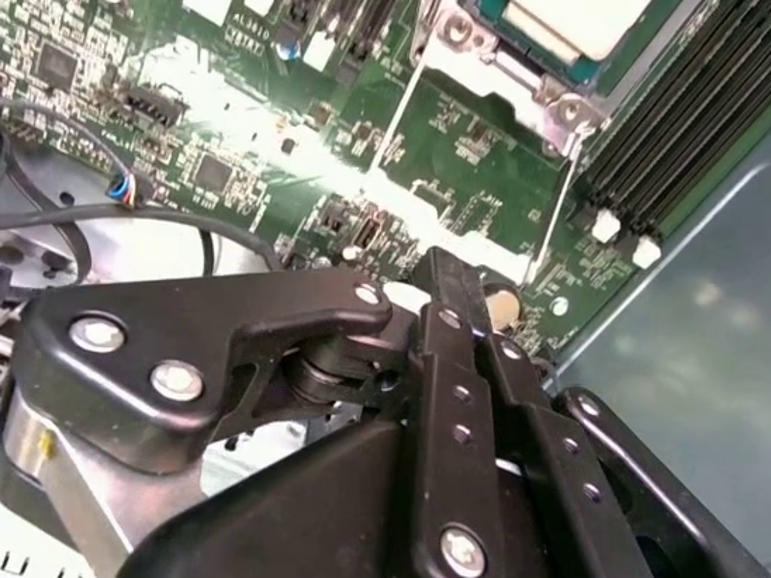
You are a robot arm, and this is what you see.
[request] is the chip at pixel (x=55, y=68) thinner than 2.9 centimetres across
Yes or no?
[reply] Yes
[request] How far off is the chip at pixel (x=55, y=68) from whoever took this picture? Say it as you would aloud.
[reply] Eighteen centimetres
